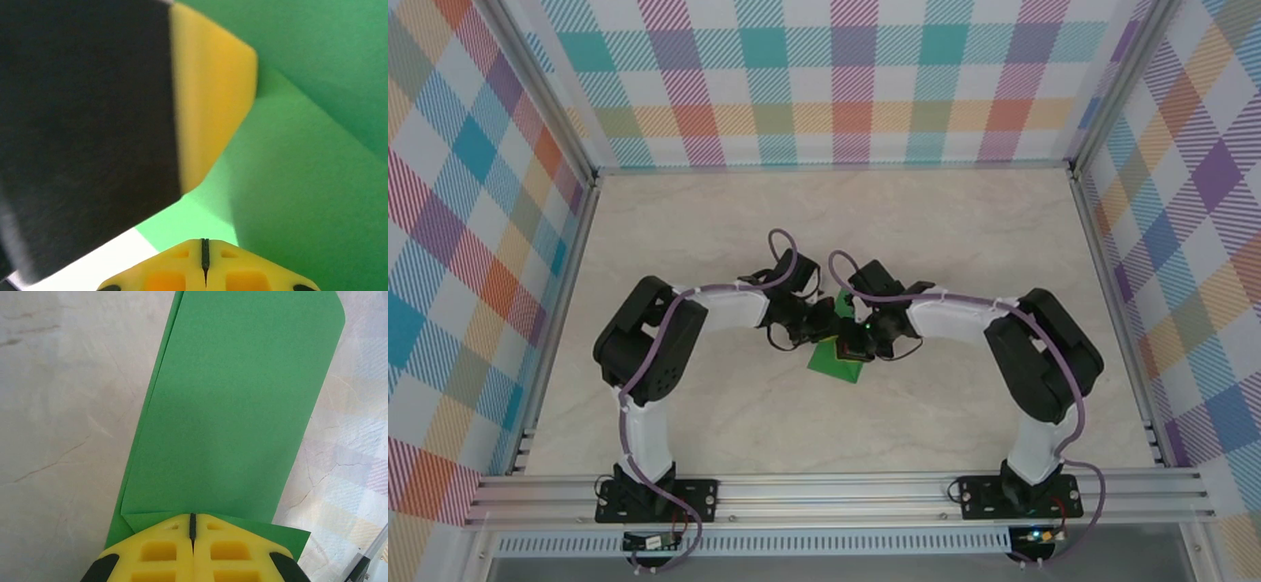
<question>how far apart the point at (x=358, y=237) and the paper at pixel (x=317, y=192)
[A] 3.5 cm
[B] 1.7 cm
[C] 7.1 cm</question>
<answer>B</answer>
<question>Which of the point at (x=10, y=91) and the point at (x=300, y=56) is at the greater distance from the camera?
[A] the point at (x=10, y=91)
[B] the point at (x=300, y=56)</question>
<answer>B</answer>
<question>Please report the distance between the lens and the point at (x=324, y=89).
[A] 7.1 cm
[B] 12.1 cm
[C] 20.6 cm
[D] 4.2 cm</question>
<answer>A</answer>
